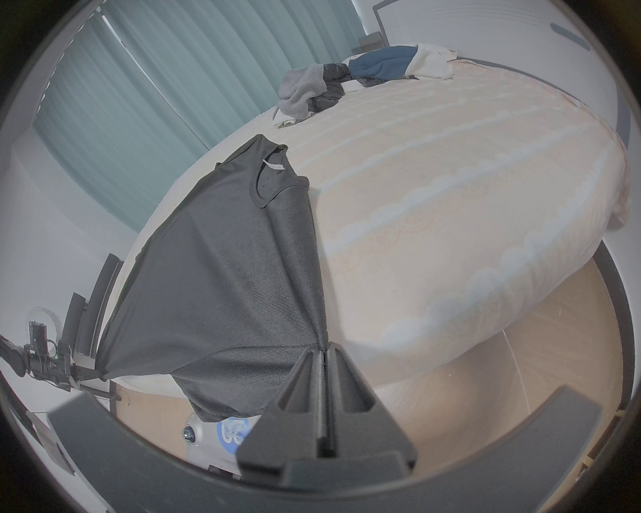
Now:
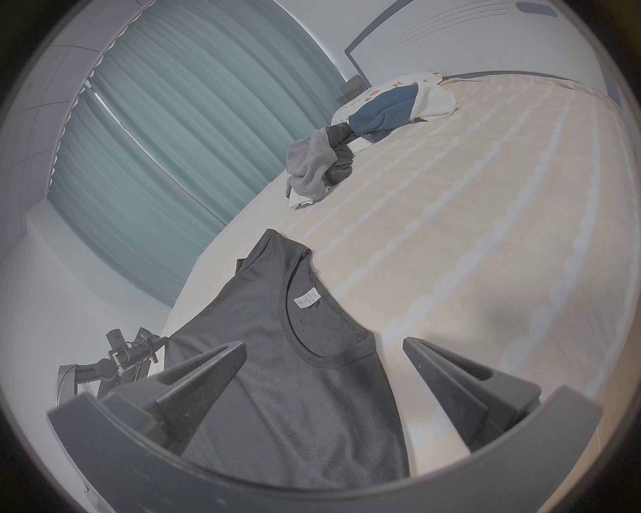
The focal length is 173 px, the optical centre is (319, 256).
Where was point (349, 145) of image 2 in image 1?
[342, 84]
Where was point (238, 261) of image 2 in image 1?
[220, 164]
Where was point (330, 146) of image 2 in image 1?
[323, 79]
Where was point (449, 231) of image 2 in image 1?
[391, 132]
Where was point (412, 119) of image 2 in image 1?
[406, 75]
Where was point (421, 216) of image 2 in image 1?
[375, 125]
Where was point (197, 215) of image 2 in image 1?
[182, 139]
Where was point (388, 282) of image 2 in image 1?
[335, 157]
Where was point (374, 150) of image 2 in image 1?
[364, 92]
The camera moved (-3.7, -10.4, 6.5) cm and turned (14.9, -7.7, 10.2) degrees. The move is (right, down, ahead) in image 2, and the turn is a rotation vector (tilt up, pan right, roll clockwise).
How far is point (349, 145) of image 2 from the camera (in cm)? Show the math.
Same point in image 1: (342, 84)
Lens distortion: too large to triangulate
Estimated depth ≈ 45.5 cm
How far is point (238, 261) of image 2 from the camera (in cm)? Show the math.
Same point in image 1: (220, 164)
Lens distortion: too large to triangulate
Estimated depth ≈ 43.6 cm
